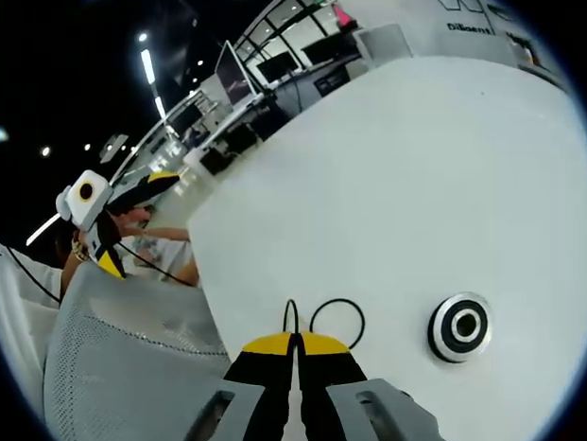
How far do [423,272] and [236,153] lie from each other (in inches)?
156.26

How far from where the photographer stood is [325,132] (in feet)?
1.188

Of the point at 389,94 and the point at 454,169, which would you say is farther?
the point at 389,94

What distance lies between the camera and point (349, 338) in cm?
11.9

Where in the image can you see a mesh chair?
(123, 371)

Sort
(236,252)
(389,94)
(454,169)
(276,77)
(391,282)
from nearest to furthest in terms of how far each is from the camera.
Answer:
1. (391,282)
2. (454,169)
3. (236,252)
4. (389,94)
5. (276,77)

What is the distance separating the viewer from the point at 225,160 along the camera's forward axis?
367.2 cm

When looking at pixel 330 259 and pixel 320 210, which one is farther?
pixel 320 210

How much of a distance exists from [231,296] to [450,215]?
0.783 feet

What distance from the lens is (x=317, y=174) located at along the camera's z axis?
0.900 ft

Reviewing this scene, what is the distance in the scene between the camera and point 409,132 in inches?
8.98

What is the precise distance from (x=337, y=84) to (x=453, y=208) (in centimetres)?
222.9

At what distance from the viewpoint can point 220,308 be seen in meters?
0.207

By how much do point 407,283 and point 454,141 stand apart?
0.194 metres

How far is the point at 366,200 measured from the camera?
0.195 m

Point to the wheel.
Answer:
(461, 326)

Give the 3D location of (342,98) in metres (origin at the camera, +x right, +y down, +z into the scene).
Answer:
(0.134, -0.339, 0.468)

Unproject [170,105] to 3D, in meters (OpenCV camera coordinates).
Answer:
(-2.997, -2.883, 3.621)

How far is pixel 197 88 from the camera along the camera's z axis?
3806mm
